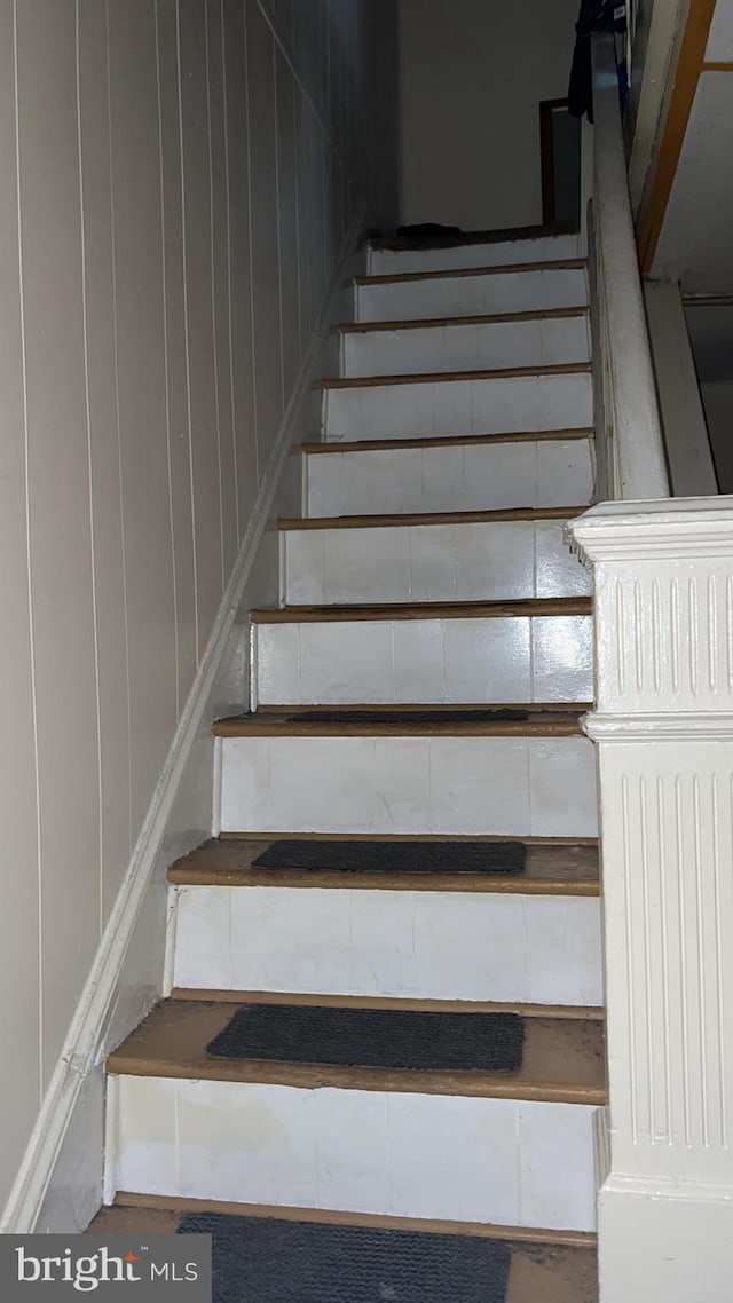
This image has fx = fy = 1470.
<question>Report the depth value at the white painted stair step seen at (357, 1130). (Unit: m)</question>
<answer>2.660 meters</answer>
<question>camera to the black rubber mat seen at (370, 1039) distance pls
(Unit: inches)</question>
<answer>109.4 inches</answer>
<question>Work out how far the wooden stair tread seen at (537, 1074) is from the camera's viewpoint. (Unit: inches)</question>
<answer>102.7 inches</answer>
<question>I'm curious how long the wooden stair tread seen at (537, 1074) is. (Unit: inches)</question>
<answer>34.9 inches</answer>
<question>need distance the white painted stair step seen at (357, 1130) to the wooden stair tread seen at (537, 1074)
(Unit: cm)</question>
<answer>34.4 centimeters</answer>
